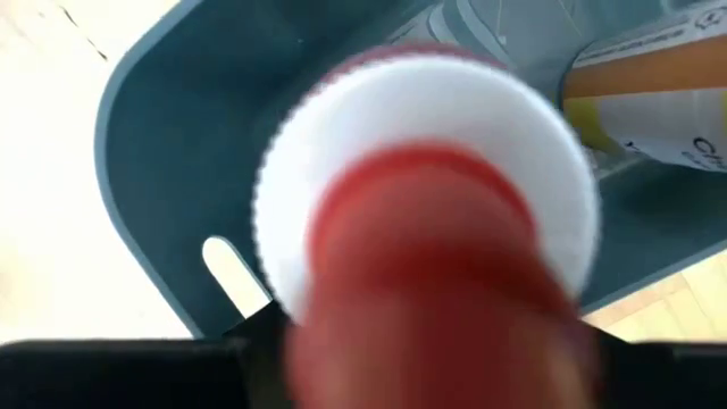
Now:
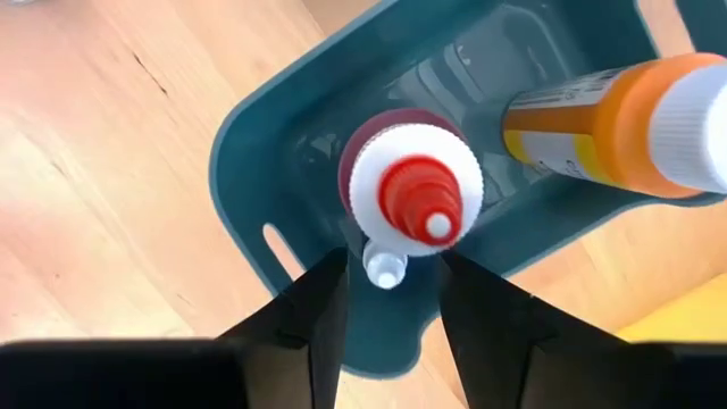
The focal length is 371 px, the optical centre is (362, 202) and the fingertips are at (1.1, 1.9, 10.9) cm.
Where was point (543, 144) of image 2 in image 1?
[642, 115]
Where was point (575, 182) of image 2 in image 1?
[677, 175]
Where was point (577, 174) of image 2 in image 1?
[711, 162]
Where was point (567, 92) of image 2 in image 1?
[699, 17]
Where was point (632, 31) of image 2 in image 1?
out of view
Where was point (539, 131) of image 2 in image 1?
[637, 92]
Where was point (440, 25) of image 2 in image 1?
out of view
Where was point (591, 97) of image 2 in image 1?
out of view
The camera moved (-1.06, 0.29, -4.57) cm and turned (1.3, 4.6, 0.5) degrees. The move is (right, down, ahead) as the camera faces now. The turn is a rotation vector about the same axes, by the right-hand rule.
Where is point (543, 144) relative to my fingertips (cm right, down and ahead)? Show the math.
In image 1: (642, 115)
Lens distortion: small
Corrected for the turn = (642, 115) rotated by (-1.3, -4.6, -0.5) degrees = (596, 126)
Disparity in x = 596 - 543 = 53 px
Pixels from centre = 596 - 362 = 234 px
Depth = (focal length · move right - pixels from centre · move ahead) / disparity = (371 · (-1.06) - 234 · (-4.57)) / 53 = (-393.26 - (-1069.38)) / 53 = 676.12 / 53 = 12.8 cm
Right of the camera = (x - centre x) · depth / focal length = (543 - 362) · 12.8 / 371 = 6.2 cm
Down from the camera = (y - centre y) · depth / focal length = (144 - 202) · 12.8 / 371 = -2.0 cm
Offset = (right, down, depth) - fingertips = (6.2, -2.0, 12.8) - (1.1, 1.9, 10.9) = (5.1, -3.9, 1.9) cm
If I closed now, would that point be between the fingertips? no
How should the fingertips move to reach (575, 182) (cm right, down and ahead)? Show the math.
In image 1: (677, 175)
Lens distortion: small
Corrected for the turn = (677, 175) rotated by (-1.3, -4.6, -0.5) degrees = (628, 182)
Disparity in x = 628 - 575 = 53 px
Pixels from centre = 628 - 362 = 266 px
Depth = (focal length · move right - pixels from centre · move ahead) / disparity = (371 · (-1.06) - 266 · (-4.57)) / 53 = (-393.26 - (-1215.62)) / 53 = 822.36 / 53 = 15.5 cm
Right of the camera = (x - centre x) · depth / focal length = (575 - 362) · 15.5 / 371 = 8.9 cm
Down from the camera = (y - centre y) · depth / focal length = (182 - 202) · 15.5 / 371 = -0.8 cm
Offset = (right, down, depth) - fingertips = (8.9, -0.8, 15.5) - (1.1, 1.9, 10.9) = (7.8, -2.7, 4.6) cm
If I closed now, would that point be between the fingertips? no
